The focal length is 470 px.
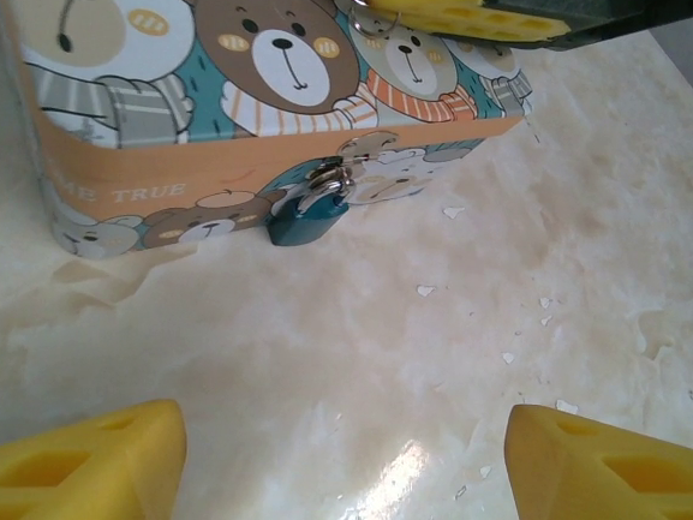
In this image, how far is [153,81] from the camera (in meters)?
0.107

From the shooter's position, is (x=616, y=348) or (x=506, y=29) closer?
(x=506, y=29)

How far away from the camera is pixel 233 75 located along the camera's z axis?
11.9 cm

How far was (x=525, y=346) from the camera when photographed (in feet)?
0.784

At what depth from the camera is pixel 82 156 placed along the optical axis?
100mm

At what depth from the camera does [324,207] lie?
0.564 feet

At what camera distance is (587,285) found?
11.17 inches

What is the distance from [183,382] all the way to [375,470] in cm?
7.8

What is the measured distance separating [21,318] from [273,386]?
0.083 m

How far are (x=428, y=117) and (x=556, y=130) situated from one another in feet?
0.739

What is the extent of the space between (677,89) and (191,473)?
570mm

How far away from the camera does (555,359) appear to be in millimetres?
246

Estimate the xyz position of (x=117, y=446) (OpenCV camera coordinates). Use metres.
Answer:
(-0.035, 0.028, 0.071)

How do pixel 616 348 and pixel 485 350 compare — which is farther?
pixel 616 348

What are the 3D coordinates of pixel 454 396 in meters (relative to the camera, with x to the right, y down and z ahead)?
(0.047, 0.060, 0.207)

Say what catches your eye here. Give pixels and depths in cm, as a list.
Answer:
- padlock [306,216]: 17.3 cm
- colourful bear tin [145,107]: 10.3 cm

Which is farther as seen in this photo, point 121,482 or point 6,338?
point 6,338

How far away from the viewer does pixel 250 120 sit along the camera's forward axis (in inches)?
4.56
